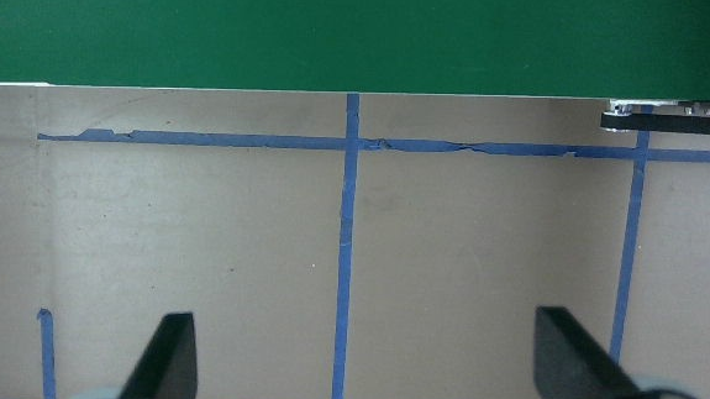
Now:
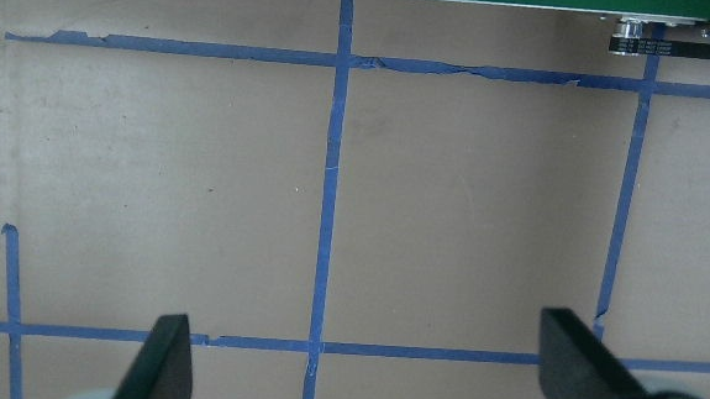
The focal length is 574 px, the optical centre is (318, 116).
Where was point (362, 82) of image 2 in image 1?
[370, 162]
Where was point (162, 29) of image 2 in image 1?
[182, 123]
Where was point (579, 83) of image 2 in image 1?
[576, 154]
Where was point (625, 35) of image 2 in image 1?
[615, 112]
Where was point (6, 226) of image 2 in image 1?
[42, 311]
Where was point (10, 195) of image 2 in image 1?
[45, 282]
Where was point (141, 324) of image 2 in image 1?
out of view
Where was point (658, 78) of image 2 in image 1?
[651, 146]
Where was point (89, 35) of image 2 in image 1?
[115, 132]
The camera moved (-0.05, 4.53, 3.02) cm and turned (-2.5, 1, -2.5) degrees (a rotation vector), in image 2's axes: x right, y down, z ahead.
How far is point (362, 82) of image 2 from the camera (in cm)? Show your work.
In image 1: (370, 162)
Lens distortion: small
Corrected for the turn = (370, 162) rotated by (2.5, -1, 2.5) degrees = (358, 139)
Disparity in y = 139 - 82 = 57 px
Pixels from centre = 139 - 116 = 23 px
Depth = (focal length * move down - pixels from centre * move ahead) / disparity = (574 * 4.53 - 23 * 3.02) / 57 = (2600.22 - 69.46) / 57 = 2530.76 / 57 = 44.4 cm
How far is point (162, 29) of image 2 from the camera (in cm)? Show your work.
In image 1: (182, 123)
Lens distortion: small
Corrected for the turn = (182, 123) rotated by (2.5, -1, 2.5) degrees = (172, 92)
Disparity in y = 92 - 29 = 63 px
Pixels from centre = 92 - 116 = -24 px
Depth = (focal length * move down - pixels from centre * move ahead) / disparity = (574 * 4.53 - (-24) * 3.02) / 63 = (2600.22 - (-72.48)) / 63 = 2672.7 / 63 = 42.4 cm
